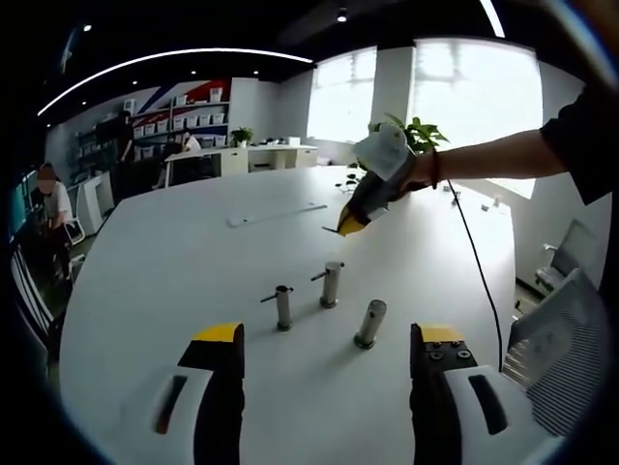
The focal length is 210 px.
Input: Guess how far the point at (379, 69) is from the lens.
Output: I'd say 2293 millimetres.
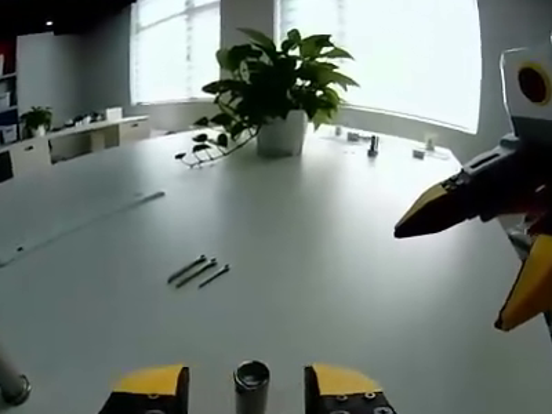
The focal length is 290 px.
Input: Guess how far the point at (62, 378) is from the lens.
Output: I'd say 129 millimetres.
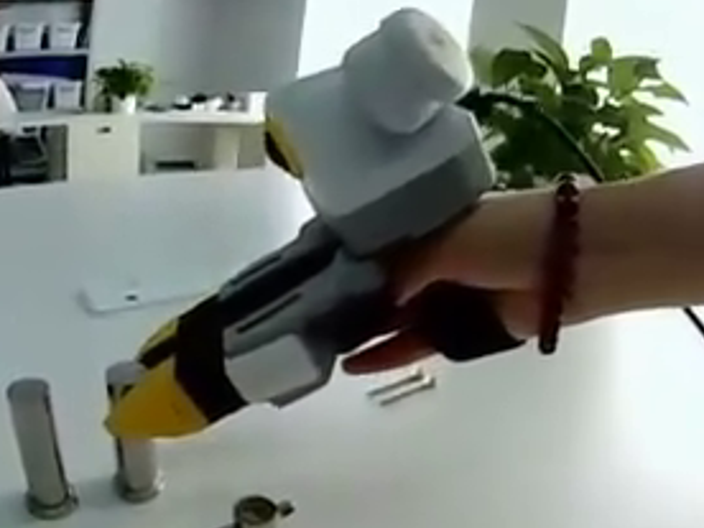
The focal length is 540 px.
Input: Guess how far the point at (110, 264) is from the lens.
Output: I'd say 521 millimetres.
